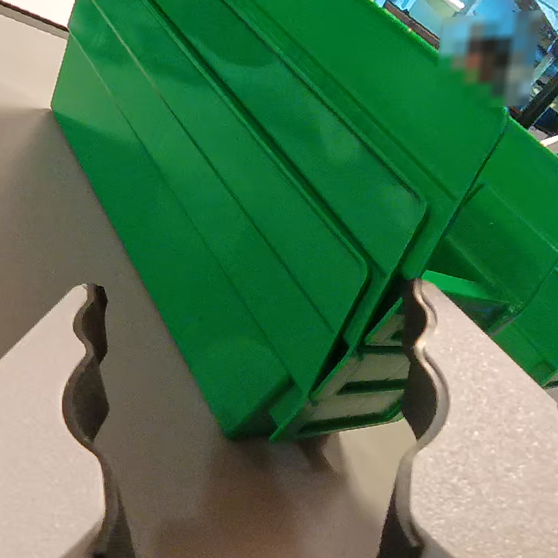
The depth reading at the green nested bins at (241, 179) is 0.220 m.
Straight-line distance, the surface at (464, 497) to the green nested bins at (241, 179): 0.167 m.
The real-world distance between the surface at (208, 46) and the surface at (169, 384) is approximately 0.144 m.
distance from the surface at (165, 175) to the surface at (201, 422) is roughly 0.115 m
